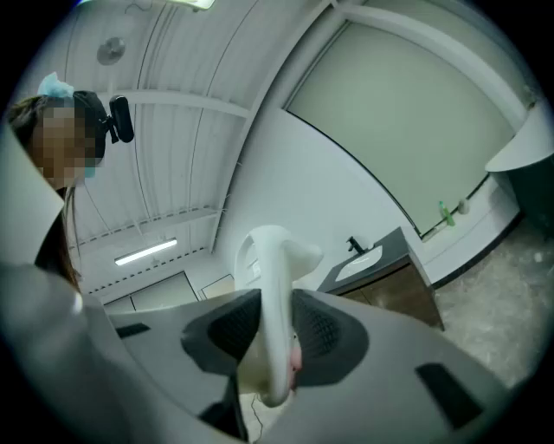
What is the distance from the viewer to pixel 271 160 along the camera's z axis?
1.493m

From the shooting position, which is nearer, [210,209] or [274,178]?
[274,178]

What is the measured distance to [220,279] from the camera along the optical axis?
10.092 ft

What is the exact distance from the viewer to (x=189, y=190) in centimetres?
177.3

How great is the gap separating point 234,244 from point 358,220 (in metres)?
2.298

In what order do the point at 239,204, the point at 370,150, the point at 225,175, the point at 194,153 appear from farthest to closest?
the point at 239,204
the point at 225,175
the point at 194,153
the point at 370,150

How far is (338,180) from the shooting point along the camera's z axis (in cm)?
107.5

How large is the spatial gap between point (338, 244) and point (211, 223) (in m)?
2.648

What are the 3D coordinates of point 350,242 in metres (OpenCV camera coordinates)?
(0.648, 0.180, 1.075)

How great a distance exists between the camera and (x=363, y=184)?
944 millimetres

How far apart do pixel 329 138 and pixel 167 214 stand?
2533mm

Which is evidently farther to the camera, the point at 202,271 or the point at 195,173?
the point at 202,271

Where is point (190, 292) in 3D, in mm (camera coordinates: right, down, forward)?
(-2191, 1764, 2688)

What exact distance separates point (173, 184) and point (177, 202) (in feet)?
1.199

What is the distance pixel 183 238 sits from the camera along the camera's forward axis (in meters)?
2.511

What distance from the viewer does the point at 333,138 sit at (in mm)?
1123

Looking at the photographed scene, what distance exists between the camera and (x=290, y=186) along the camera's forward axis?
141.8cm

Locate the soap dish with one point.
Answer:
[273, 260]
